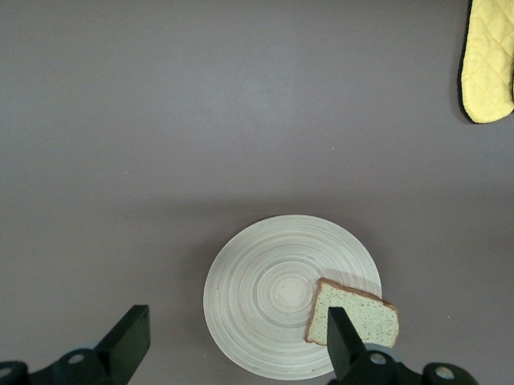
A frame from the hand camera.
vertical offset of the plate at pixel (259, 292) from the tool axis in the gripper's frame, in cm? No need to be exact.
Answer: Down: 14 cm
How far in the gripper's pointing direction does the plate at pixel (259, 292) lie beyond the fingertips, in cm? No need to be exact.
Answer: 37 cm
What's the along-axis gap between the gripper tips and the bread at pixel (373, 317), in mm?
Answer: 331 mm
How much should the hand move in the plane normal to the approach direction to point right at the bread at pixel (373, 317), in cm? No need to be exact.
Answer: Right: 20 cm / down: 17 cm
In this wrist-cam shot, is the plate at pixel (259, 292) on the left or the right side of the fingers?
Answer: Right
